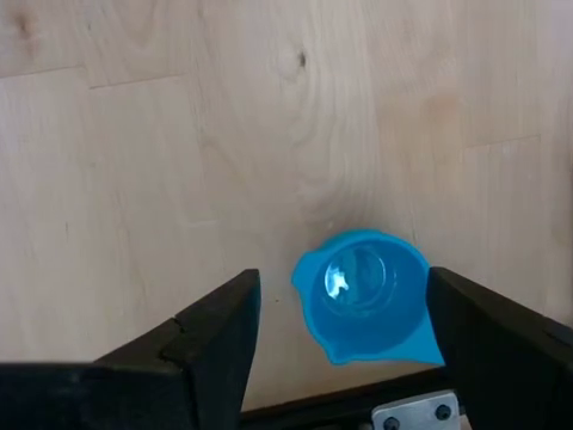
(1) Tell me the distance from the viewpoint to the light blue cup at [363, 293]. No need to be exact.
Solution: 22 cm
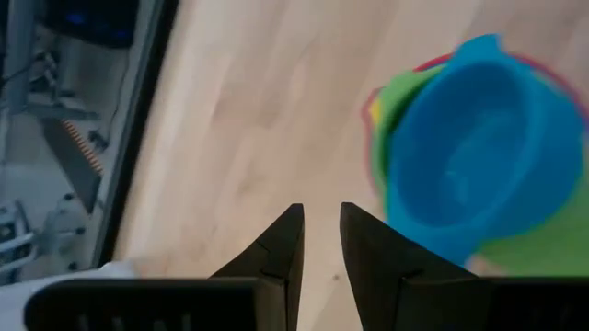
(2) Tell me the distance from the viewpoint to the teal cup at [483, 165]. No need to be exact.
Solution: 11 cm
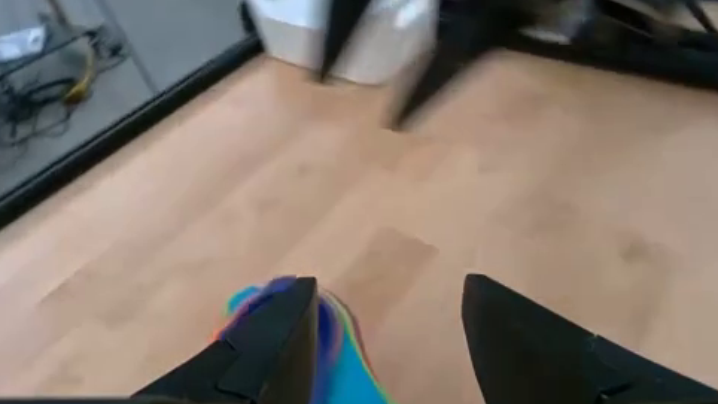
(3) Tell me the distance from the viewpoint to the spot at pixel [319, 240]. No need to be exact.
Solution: 38 cm
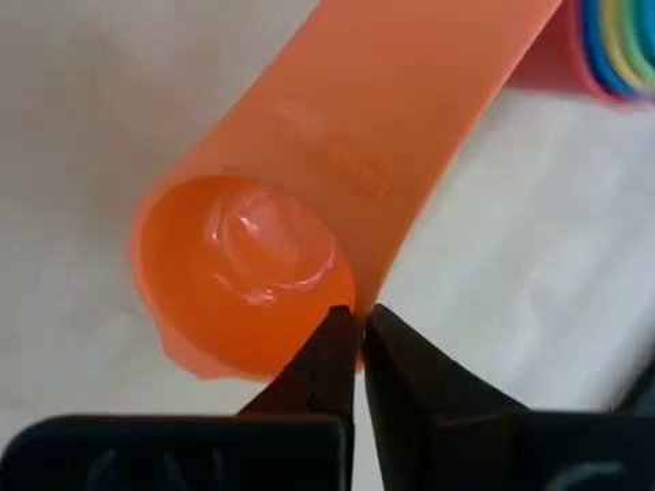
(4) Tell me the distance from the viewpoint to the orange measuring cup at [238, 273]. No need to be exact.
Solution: 13 cm
